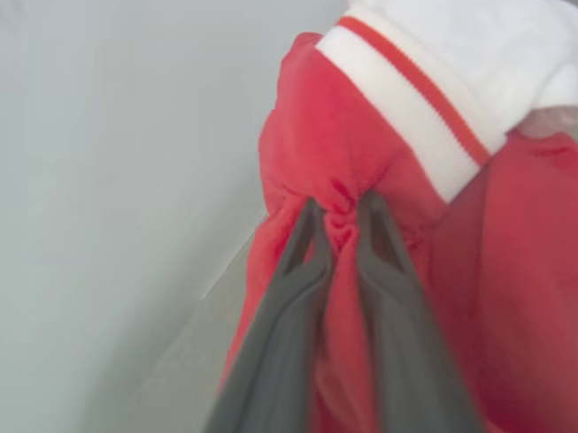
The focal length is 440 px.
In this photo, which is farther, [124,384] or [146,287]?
[146,287]

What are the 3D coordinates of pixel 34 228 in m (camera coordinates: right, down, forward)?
(-0.255, 0.010, 0.485)

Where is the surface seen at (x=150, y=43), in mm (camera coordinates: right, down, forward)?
(-129, -162, 415)

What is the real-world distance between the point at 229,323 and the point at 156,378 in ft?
0.323

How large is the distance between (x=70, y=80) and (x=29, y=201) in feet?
0.433

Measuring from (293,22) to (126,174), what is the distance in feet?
0.820

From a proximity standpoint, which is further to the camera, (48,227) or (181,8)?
(48,227)

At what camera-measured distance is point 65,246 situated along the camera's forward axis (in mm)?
523

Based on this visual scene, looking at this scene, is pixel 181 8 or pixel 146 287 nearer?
pixel 181 8

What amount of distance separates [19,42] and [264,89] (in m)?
0.245

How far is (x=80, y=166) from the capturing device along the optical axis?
46.6 centimetres

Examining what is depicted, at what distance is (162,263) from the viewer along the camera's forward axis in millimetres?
633

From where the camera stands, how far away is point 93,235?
21.07 inches

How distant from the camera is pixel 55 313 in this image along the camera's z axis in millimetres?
583

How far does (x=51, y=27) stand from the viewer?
363mm

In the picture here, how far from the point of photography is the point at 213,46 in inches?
17.73

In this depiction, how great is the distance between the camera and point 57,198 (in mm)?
476
